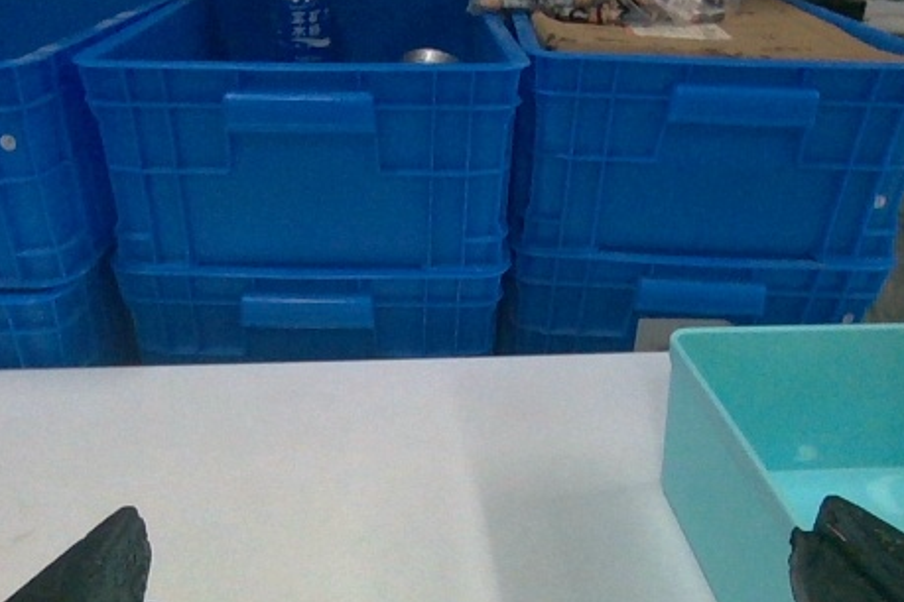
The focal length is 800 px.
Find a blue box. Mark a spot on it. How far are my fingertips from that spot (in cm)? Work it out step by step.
Where the fingertips would meet: pixel (483, 519), depth ≈ 10.0 cm
Blue box: pixel (365, 160), depth ≈ 57.6 cm
Forward = object depth - fingertip depth = 57.6 - 10.0 = 47.6 cm
Right of the fingertips ≈ -4.4 cm
Down from the fingertips ≈ -15.2 cm
Straight-line distance = sqrt(forward^2 + right^2 + down^2) = sqrt(47.6^2 + (-4.4)^2 + (-15.2)^2) = 50.2 cm
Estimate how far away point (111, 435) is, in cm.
52.3
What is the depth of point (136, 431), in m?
0.53
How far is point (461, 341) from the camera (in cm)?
65.8
